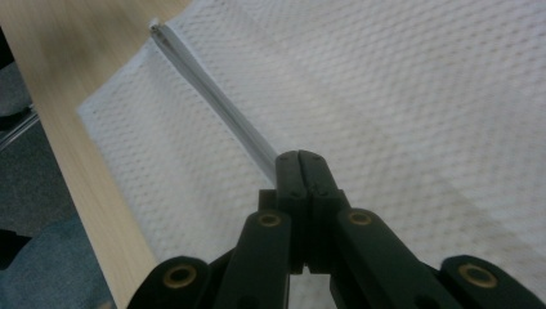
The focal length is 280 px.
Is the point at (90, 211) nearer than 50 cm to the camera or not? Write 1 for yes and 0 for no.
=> 1
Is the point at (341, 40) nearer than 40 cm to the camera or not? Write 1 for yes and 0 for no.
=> 1
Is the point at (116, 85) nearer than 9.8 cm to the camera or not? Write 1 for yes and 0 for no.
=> 0
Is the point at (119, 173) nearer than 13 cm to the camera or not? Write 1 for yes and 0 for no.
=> 0
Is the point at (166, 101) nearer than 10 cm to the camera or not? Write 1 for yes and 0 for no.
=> 0
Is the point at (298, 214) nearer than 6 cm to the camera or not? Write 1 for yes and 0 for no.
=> 0
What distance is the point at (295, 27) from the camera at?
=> The distance from the camera to the point at (295, 27) is 19.3 cm.
